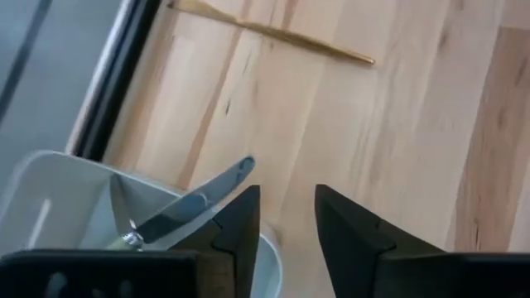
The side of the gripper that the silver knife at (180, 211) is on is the left.
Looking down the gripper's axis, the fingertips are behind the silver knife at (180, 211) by 7.3 centimetres.
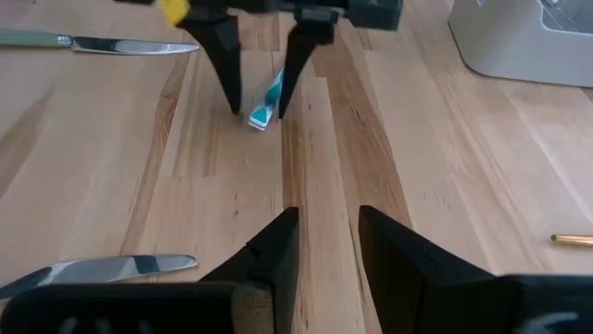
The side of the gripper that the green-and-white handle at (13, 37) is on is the left.
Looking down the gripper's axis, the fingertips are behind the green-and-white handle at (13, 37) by 20.9 centimetres.
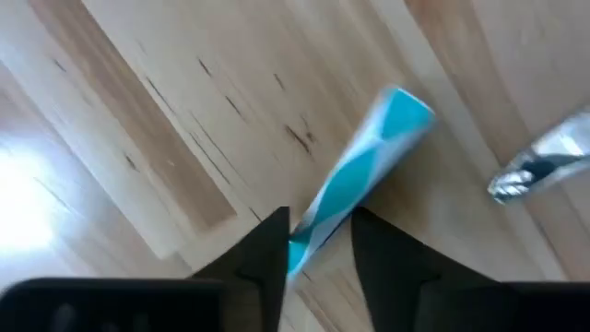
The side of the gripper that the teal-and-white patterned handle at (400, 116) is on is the right.
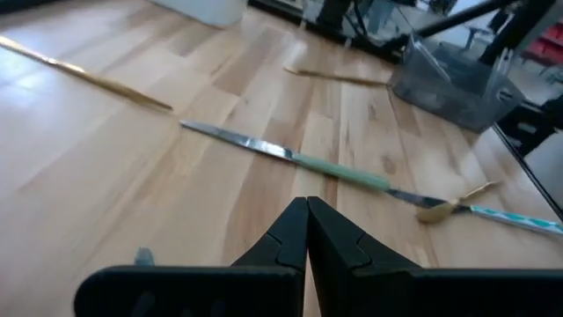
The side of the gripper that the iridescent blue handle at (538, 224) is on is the right.
